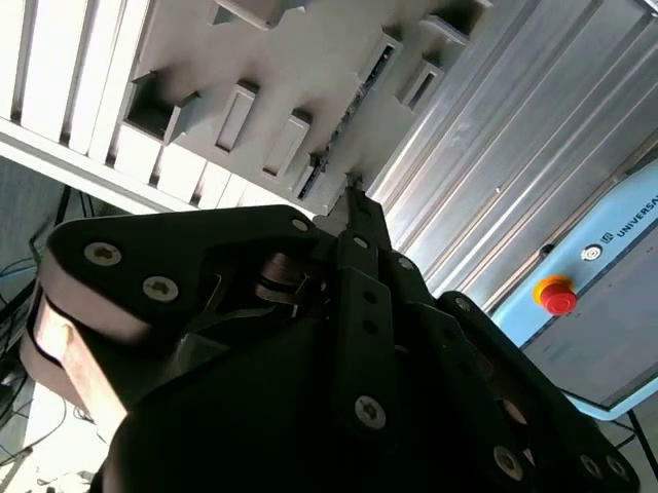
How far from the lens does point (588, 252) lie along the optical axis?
35.8cm

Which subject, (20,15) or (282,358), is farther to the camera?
(20,15)

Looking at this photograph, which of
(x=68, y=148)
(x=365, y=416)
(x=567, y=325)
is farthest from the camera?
(x=567, y=325)

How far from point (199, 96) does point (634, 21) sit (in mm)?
328

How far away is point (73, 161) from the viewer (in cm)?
36.1

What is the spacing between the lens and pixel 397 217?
1.259 ft

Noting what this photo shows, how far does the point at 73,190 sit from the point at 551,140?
127.7 centimetres

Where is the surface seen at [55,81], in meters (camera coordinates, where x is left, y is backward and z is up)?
(0.220, -0.325, 0.131)

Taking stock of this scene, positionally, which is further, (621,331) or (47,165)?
(621,331)

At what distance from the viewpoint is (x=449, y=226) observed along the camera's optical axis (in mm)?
387

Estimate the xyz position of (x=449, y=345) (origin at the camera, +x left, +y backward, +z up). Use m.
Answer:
(-0.028, -0.094, -0.024)

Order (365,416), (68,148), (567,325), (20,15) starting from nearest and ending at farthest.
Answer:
(365,416)
(20,15)
(68,148)
(567,325)

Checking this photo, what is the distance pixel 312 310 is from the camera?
0.111 metres

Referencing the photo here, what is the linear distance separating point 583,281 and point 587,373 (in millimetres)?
140

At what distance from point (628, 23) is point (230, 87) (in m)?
0.298

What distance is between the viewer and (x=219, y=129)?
1.068 ft

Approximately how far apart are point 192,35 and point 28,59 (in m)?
0.137

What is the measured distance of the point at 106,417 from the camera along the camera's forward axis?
71 mm

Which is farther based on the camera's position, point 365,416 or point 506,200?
point 506,200

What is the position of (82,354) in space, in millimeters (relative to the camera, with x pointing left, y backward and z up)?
(45, -73, -20)

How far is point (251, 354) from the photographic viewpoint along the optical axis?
0.077 metres

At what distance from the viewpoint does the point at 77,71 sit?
0.321 meters

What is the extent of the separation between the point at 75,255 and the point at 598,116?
0.383 m
